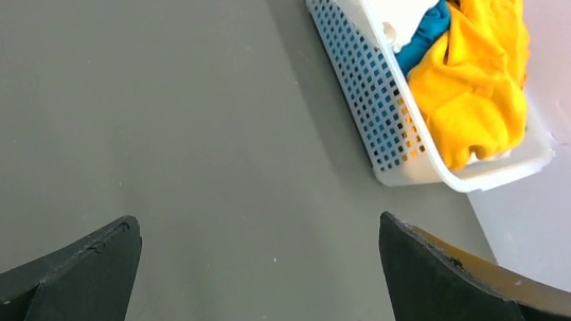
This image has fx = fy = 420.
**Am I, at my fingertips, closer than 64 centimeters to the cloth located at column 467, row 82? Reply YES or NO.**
YES

